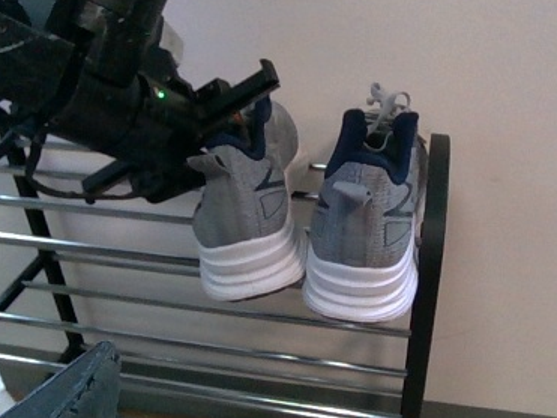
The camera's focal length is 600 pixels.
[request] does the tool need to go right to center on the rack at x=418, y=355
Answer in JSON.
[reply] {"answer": true}
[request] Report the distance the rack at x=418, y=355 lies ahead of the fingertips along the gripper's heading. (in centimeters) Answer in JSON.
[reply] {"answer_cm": 30.9}
